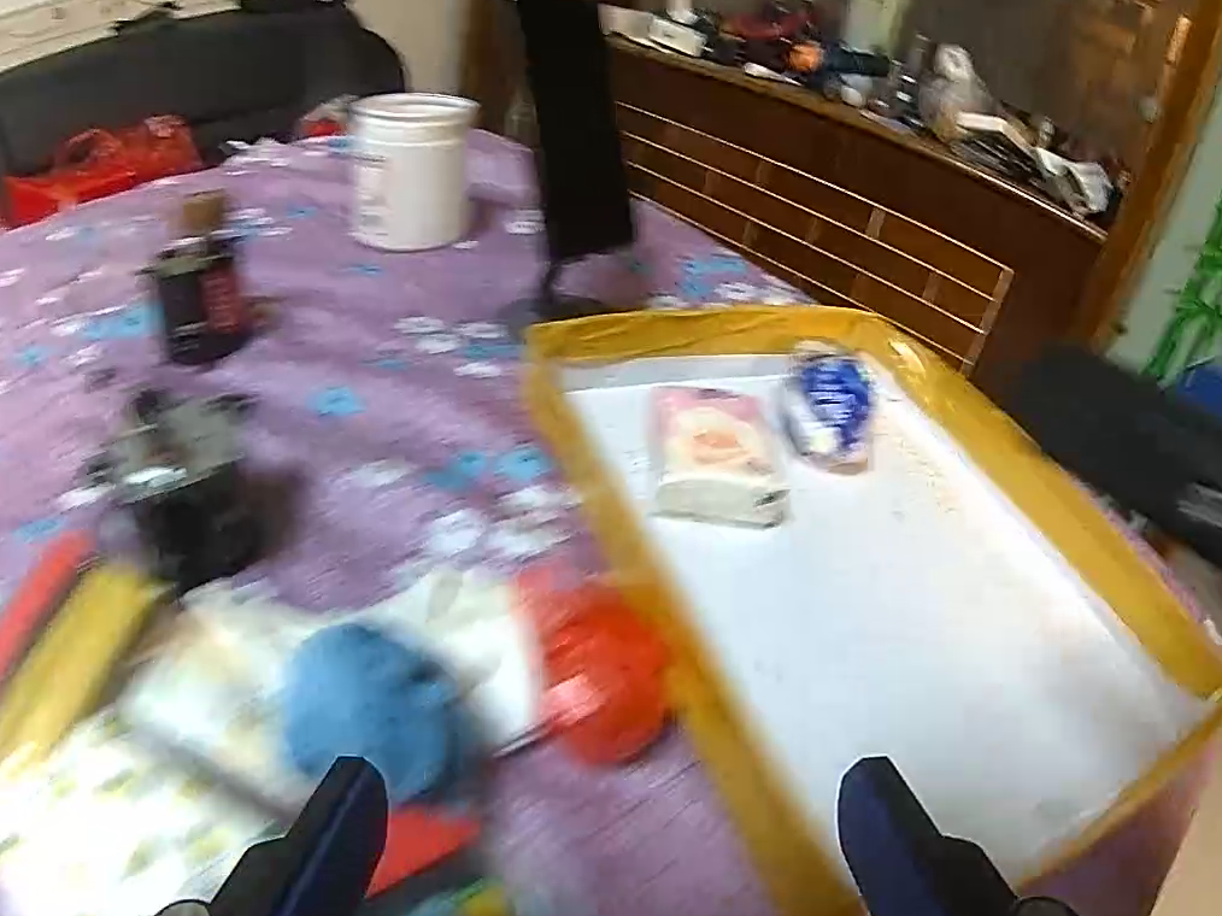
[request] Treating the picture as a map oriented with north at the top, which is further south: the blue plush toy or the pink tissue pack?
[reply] the blue plush toy
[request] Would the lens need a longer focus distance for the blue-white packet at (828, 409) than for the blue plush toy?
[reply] yes
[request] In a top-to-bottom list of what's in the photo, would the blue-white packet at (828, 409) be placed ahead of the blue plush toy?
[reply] yes
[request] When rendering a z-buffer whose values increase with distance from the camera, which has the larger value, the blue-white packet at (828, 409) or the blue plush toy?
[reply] the blue-white packet
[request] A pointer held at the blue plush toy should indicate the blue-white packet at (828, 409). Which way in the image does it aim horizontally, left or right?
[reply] right
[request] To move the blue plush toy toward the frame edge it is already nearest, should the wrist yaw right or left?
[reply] right
